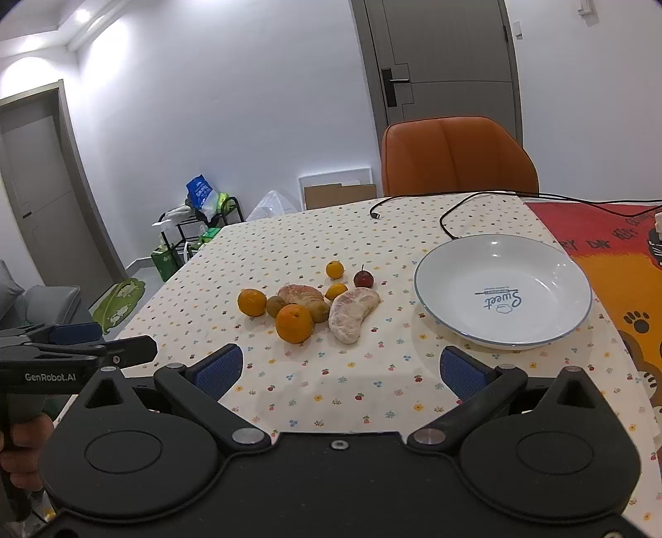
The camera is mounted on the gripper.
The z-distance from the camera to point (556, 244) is 0.39 m.
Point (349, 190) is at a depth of 1.82 m.
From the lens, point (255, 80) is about 1.57 m away.
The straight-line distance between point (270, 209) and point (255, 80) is 0.84 m.
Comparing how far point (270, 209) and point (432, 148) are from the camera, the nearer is point (432, 148).
